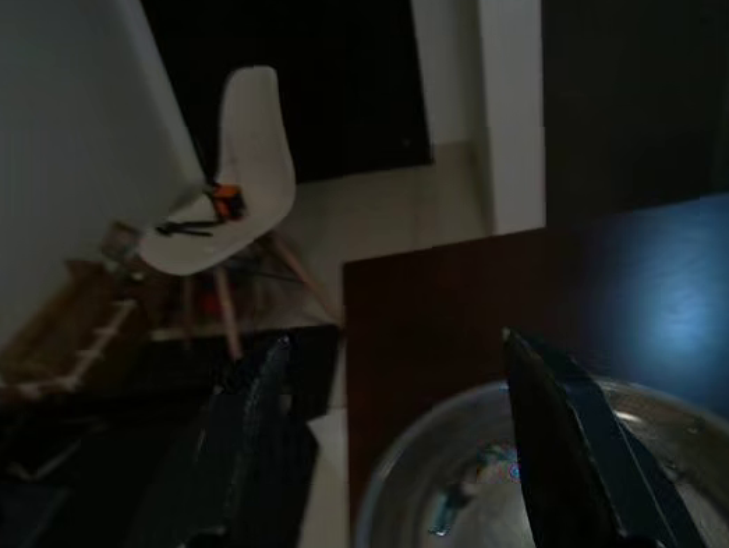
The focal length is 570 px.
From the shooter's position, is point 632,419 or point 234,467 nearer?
point 234,467

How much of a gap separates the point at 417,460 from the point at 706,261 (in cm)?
27.5

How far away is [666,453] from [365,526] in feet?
0.486

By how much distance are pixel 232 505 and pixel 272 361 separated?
0.032 meters

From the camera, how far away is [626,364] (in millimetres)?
349

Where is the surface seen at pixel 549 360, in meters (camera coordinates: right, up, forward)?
(0.030, -0.014, 0.093)

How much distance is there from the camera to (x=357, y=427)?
1.144 ft

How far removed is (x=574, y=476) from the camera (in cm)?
7.6

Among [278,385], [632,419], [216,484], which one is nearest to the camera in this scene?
[216,484]

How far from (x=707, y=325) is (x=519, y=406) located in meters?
0.323

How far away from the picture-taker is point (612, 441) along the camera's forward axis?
0.076 metres

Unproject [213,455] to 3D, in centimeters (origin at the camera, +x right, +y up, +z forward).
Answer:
(-2.0, -2.4, 7.5)

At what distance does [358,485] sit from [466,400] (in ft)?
0.250

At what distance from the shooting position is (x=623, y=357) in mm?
354

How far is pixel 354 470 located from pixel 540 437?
0.821ft

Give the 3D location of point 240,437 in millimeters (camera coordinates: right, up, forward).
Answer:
(-17, -22, 77)

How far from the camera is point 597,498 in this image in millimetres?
70

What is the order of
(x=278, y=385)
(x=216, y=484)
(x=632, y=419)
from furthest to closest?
1. (x=632, y=419)
2. (x=278, y=385)
3. (x=216, y=484)

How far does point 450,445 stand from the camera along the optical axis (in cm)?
29.3

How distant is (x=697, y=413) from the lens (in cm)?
27.2

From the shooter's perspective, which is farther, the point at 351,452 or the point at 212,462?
the point at 351,452

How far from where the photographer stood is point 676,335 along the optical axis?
36.2 cm
